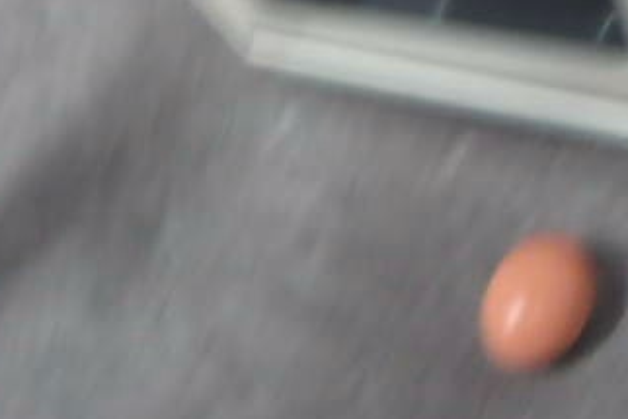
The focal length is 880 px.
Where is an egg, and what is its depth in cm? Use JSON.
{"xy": [539, 303], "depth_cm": 34.5}
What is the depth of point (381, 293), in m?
0.424
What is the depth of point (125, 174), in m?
0.549
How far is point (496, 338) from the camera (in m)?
0.351
